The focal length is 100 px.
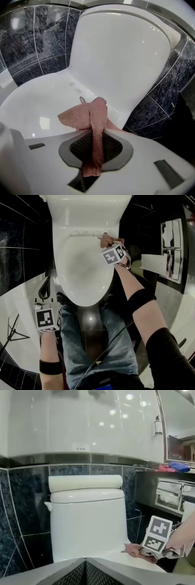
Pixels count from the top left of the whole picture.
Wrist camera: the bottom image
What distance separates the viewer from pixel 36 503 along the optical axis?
19.10 inches

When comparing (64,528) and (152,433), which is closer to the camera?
(64,528)

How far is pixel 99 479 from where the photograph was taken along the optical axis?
555mm

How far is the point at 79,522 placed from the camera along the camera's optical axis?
1.265 feet

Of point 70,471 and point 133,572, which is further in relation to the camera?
point 70,471

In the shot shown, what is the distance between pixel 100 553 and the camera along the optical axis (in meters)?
0.410

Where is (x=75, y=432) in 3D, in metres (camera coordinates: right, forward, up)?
(-0.117, 0.536, 0.315)

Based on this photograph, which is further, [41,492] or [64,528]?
[41,492]

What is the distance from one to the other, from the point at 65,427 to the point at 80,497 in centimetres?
41.5

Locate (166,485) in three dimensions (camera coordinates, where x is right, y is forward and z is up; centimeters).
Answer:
(38.3, 51.3, 2.4)

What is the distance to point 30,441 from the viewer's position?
0.446m

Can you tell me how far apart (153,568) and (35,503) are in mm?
645

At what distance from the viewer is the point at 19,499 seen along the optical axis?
1.466ft

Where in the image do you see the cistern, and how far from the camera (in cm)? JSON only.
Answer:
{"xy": [86, 518], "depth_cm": 39.4}

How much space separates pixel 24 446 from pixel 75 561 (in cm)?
58.4

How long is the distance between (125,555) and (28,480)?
0.619 metres

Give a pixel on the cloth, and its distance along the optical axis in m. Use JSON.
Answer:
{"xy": [133, 550], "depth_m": 0.372}

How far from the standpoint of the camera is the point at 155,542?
259 mm

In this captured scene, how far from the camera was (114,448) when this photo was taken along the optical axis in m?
0.642
